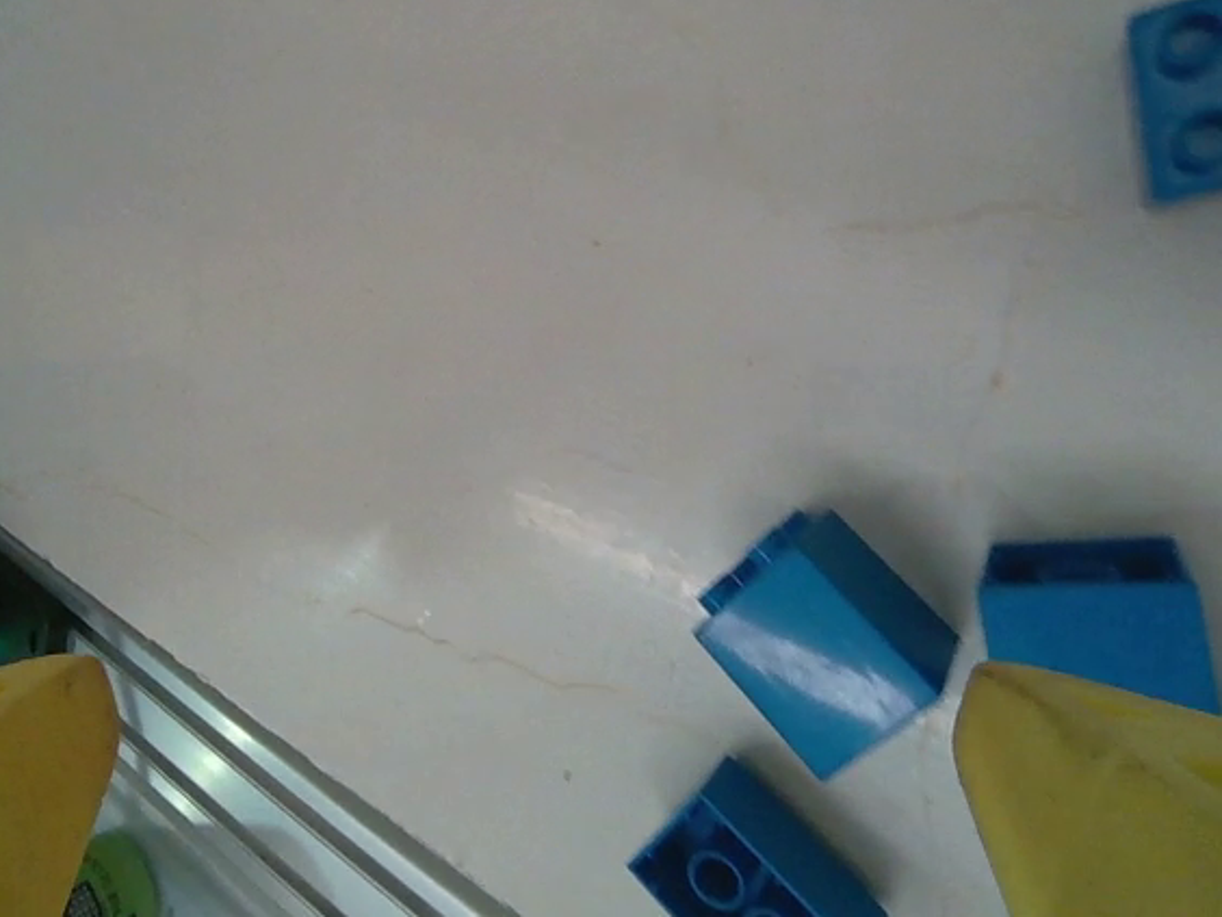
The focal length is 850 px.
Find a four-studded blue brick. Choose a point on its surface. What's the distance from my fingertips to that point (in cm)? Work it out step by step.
Where the fingertips would meet: pixel (536, 701), depth: about 9.4 cm
Four-studded blue brick: pixel (1175, 37), depth: about 13.8 cm
Ahead = object depth - fingertip depth = 13.8 - 9.4 = 4.4 cm
Right of the fingertips: about 10.5 cm
Down from the fingertips: about -9.2 cm
Straight-line distance = sqrt(ahead^2 + right^2 + down^2) = sqrt(4.4^2 + 10.5^2 + (-9.2)^2) = 14.6 cm
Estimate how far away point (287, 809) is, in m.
0.310
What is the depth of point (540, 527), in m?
0.237
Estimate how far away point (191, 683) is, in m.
0.333
